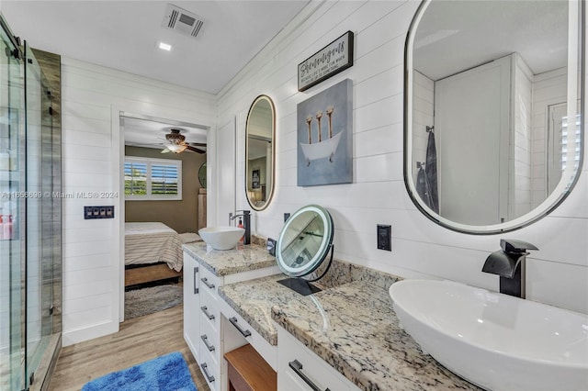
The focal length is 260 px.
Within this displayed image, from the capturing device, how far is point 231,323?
56.6 inches

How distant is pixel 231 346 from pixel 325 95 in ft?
5.24

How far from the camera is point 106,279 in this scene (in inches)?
98.3

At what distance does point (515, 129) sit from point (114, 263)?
3.15 m

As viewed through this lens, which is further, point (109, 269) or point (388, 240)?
point (109, 269)

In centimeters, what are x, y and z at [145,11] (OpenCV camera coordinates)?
(-102, -127, 177)

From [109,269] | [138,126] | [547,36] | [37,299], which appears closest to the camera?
[547,36]

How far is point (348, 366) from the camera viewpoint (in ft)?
2.05

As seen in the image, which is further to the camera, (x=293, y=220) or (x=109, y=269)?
(x=109, y=269)

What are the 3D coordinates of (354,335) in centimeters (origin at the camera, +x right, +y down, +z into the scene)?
(18, 42, 76)

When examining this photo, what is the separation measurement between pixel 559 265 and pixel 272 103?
1.91 m

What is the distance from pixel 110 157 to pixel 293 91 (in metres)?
1.96

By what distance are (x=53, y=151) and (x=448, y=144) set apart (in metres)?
2.99

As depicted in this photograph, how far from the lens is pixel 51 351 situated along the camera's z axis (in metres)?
2.07

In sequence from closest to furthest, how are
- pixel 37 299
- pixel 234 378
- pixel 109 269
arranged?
pixel 234 378 → pixel 37 299 → pixel 109 269

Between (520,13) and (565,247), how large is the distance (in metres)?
0.77

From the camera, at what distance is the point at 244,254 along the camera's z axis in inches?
72.9

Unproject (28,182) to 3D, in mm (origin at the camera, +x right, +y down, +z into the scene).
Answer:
(-1831, -92, 1772)

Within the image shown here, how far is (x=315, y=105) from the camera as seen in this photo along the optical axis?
64.6 inches

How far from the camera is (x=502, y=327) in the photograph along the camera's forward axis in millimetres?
734

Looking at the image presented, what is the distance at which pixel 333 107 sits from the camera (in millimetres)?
1513

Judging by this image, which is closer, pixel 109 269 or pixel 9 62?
pixel 9 62

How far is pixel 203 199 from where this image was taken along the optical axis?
6.39 meters
